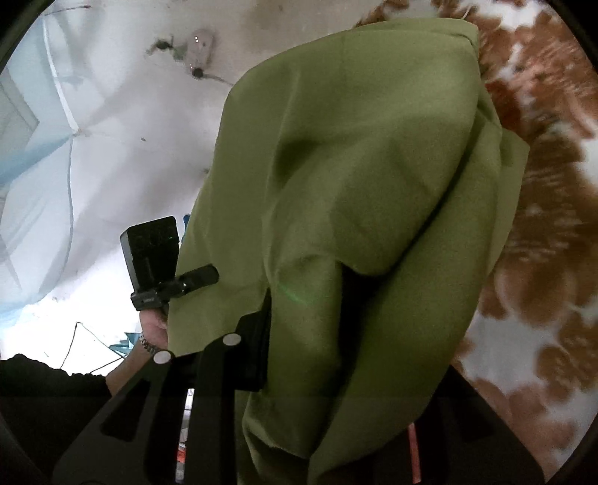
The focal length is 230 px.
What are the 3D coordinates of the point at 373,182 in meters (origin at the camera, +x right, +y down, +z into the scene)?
(0.022, -0.019, 0.067)

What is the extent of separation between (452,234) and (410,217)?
14 millimetres

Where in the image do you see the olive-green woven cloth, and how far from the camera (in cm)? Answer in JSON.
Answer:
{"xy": [359, 208], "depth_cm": 6.9}

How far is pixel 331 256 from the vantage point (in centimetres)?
7.2

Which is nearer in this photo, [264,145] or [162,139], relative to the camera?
[264,145]

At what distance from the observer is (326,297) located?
2.76 inches

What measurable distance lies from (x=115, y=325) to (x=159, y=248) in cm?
142.0

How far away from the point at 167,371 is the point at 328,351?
2.19 inches

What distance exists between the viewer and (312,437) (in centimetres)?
6.3

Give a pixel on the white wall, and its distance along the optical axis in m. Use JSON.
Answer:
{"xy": [123, 122], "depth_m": 0.870}

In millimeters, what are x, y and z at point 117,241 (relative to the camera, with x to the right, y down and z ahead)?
(-1182, -13, 1155)

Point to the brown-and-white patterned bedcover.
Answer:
(546,208)

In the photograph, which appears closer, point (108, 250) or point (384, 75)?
point (384, 75)

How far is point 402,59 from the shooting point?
62mm

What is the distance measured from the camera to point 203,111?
2.683 feet

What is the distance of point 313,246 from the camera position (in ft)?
0.26

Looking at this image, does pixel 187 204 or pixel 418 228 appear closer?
pixel 418 228

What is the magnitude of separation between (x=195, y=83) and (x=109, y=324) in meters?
1.48

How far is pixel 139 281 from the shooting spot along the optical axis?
0.23 m

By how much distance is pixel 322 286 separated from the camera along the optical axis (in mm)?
72
